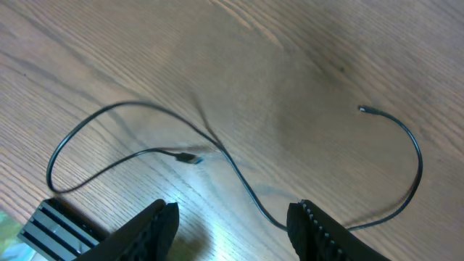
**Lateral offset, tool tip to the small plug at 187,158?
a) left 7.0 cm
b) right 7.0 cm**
a

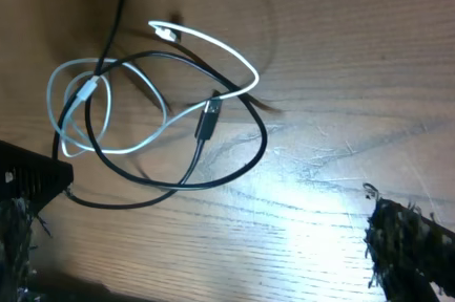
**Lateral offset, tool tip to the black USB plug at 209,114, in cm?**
right 1.5 cm

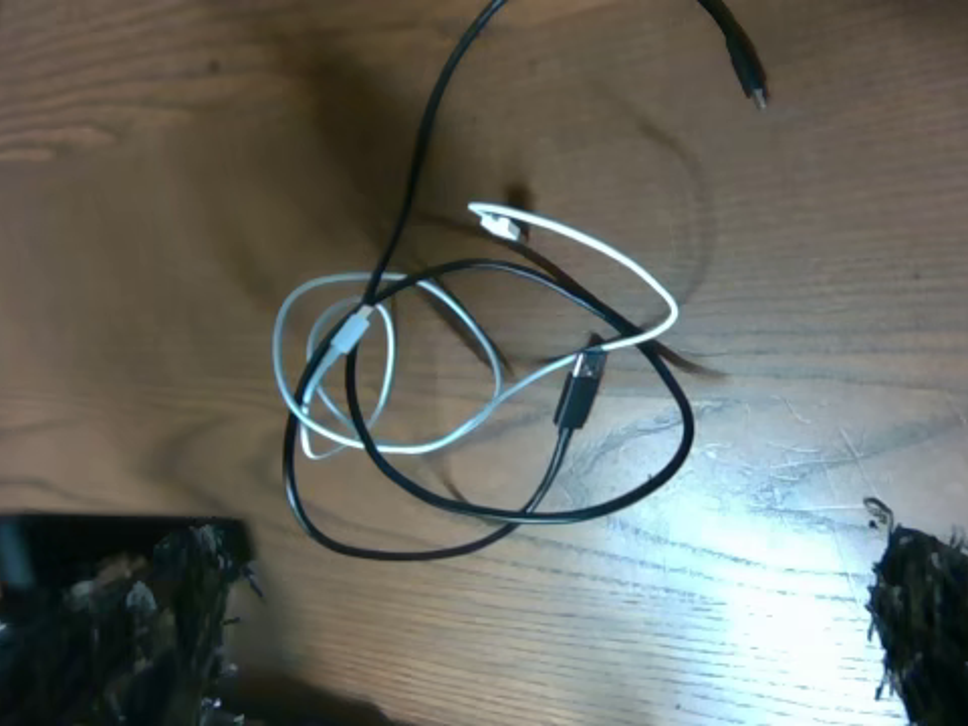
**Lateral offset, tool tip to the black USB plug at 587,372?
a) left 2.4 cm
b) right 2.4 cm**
b

